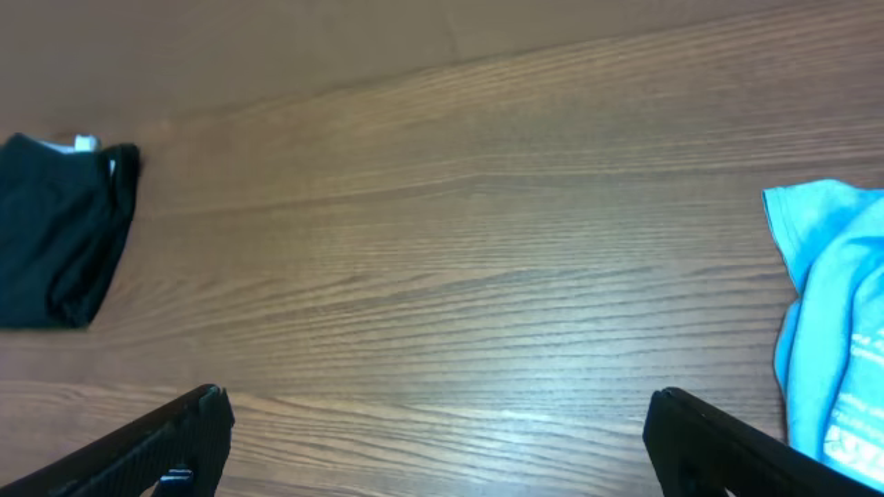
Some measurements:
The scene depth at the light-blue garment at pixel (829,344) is 28.8 centimeters.
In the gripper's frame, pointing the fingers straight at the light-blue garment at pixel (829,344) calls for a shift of 25.4 centimeters right and 10.7 centimeters down.
